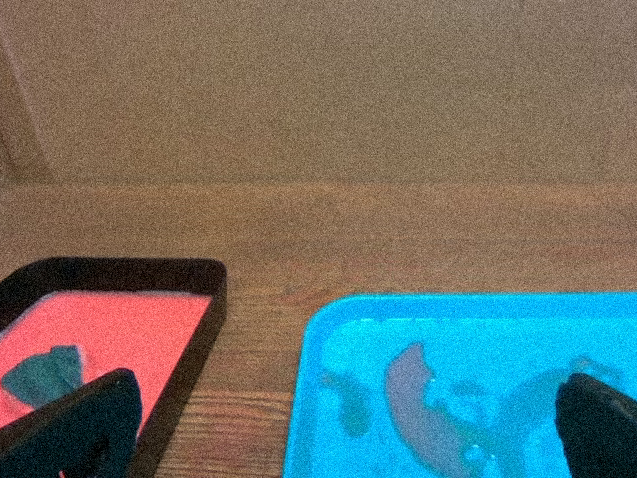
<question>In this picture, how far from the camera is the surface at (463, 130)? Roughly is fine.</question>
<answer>57 centimeters</answer>
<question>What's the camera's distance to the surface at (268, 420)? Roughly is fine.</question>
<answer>28 centimeters</answer>
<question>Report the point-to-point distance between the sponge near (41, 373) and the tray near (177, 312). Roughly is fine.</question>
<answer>11 centimeters</answer>
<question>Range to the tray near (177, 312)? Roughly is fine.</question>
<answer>37 centimeters</answer>
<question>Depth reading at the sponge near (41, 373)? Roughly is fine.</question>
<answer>29 centimeters</answer>
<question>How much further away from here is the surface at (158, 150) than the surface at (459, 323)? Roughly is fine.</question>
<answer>31 centimeters</answer>
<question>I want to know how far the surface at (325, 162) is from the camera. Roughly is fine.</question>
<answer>62 centimeters</answer>
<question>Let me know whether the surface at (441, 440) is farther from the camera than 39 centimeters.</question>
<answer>no</answer>
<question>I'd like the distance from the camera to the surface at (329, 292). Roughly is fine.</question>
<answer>40 centimeters</answer>
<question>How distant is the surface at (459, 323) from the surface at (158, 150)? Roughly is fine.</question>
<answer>51 centimeters</answer>
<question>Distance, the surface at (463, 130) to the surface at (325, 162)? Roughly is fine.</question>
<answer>20 centimeters</answer>
